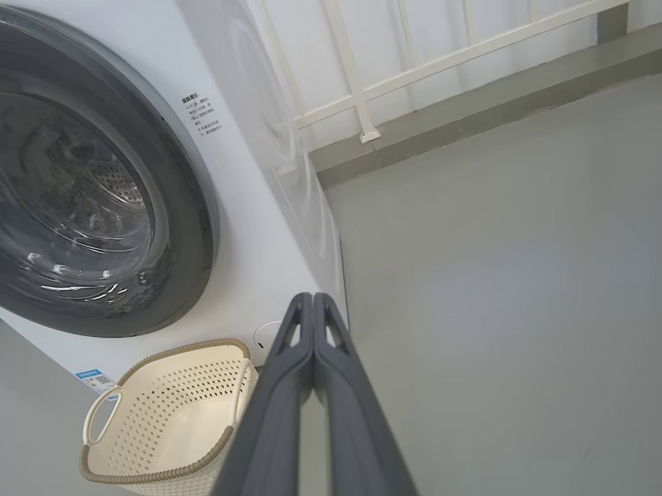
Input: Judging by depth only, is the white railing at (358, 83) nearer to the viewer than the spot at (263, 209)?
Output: no
